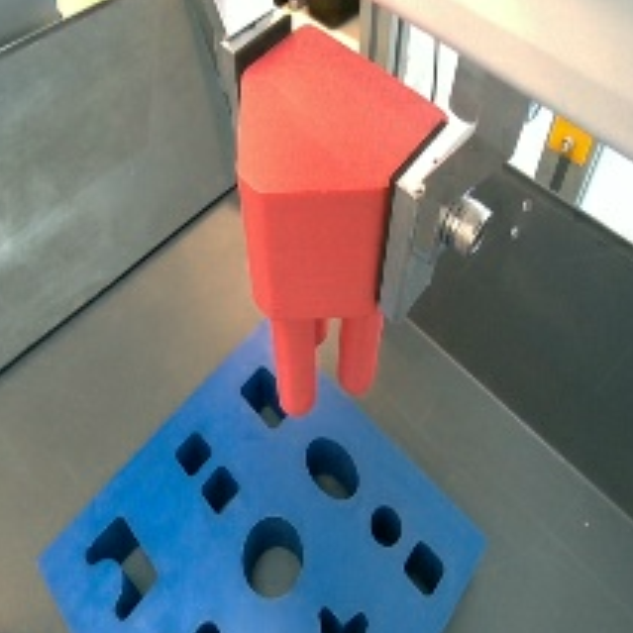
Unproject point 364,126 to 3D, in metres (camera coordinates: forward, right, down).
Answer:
(0.118, 0.012, -0.036)

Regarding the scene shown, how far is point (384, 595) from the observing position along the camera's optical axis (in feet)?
1.02

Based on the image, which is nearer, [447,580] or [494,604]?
[447,580]

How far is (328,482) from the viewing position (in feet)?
1.30

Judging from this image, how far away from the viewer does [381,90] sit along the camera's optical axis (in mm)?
125

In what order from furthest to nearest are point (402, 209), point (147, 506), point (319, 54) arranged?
point (147, 506)
point (319, 54)
point (402, 209)

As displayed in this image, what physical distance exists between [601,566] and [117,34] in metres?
0.61

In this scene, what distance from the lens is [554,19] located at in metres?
0.06

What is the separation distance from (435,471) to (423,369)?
0.262ft

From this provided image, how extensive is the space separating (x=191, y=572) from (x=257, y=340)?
15.4 cm

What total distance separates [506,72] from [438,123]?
0.154ft

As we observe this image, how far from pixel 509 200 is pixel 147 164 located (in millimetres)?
387

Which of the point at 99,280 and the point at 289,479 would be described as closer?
the point at 289,479

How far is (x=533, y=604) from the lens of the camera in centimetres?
35.5

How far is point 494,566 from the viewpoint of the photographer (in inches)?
14.50

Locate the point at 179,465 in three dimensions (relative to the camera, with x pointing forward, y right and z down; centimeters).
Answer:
(35.4, -10.5, 8.6)

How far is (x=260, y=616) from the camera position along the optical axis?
0.30 meters

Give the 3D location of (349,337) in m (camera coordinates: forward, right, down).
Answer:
(0.165, 0.011, 0.006)

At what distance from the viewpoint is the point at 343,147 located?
0.12 m

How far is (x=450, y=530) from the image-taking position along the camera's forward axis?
0.33 m

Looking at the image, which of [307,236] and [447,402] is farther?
[447,402]

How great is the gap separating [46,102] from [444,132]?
50.3cm

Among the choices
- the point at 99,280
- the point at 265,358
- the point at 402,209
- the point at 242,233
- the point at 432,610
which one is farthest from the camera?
the point at 242,233
